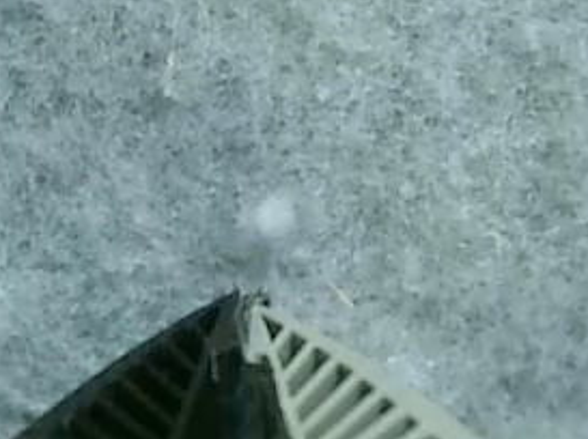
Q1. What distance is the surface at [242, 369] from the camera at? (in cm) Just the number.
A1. 12.0

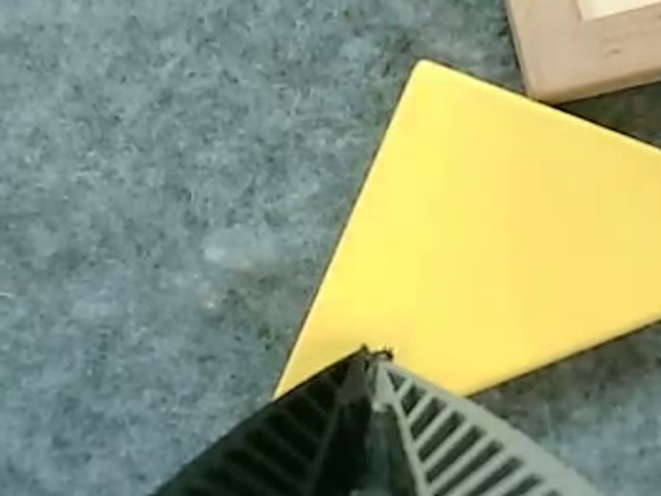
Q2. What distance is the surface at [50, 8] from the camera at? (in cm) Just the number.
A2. 14.7

